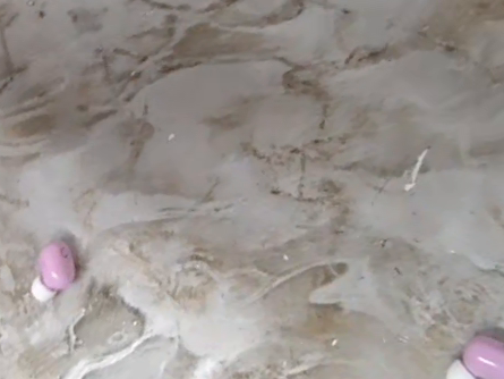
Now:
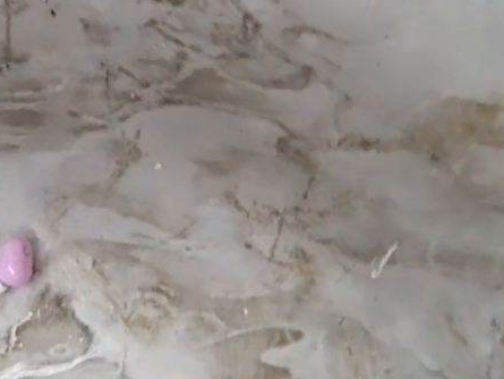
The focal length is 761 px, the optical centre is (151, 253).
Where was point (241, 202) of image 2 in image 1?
[260, 149]
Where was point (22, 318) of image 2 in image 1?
[76, 316]
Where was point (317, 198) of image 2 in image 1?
[335, 124]
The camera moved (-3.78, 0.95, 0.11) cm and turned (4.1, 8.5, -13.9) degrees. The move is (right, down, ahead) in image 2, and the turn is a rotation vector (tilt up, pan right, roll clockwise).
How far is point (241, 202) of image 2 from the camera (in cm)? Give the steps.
Same point in image 1: (260, 149)
Lens distortion: small, but non-square pixels can throw off triangulation
Estimated depth ≈ 35.2 cm
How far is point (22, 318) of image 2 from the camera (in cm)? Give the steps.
Same point in image 1: (76, 316)
Lens distortion: small
Without the rotation = (76, 316) rotated by (-4.1, -8.5, 13.9) degrees = (-61, 339)
Parallax in x = -61 − 22 = -83 px
Pixels from centre = -61 − 151 = -212 px
Depth = (focal length × move right − pixels from centre × move ahead) / parallax = (761 × (-3.78) − (-212) × 0.11) / (-83) = (-2876.58 − (-23.32)) / (-83) = -2853.26 / (-83) = 34.4 cm
